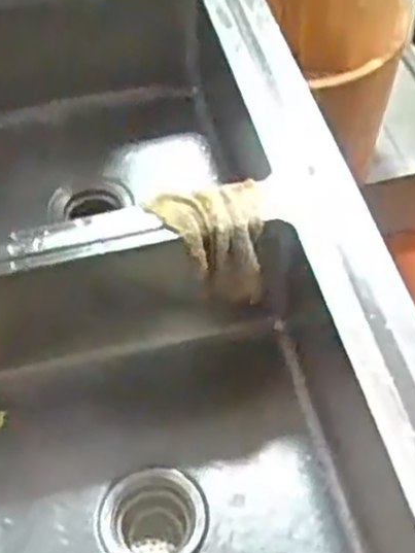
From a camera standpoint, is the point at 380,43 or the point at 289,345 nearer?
the point at 289,345

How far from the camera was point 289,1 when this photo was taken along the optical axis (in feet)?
4.63

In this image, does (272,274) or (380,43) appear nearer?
(272,274)

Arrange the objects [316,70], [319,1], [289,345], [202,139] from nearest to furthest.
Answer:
[289,345] < [202,139] < [319,1] < [316,70]

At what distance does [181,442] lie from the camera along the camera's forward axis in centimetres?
89.9

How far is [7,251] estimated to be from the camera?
77.0 cm

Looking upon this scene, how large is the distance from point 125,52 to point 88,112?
98 millimetres

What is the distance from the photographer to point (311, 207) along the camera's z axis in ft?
2.58

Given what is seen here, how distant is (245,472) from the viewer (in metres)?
0.82

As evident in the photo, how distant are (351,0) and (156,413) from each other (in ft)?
2.69

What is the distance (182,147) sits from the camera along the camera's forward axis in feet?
3.52

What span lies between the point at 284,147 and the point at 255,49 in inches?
6.07

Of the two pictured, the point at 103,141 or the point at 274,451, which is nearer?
the point at 274,451

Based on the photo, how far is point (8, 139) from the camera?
42.59 inches

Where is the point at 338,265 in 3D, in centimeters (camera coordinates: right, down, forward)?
(12.2, -1.1, 74.7)

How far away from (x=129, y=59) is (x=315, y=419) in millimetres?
525

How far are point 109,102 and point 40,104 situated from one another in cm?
9.4

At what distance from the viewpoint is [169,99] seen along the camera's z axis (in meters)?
1.05

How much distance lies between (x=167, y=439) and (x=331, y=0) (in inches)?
33.06

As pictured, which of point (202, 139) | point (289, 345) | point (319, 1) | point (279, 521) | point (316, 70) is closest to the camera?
point (279, 521)

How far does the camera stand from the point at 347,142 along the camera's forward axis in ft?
4.83

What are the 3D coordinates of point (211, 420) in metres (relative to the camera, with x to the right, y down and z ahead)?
(0.004, 0.162, 0.900)

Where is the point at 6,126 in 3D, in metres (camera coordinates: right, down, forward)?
(-0.273, -0.204, 1.077)
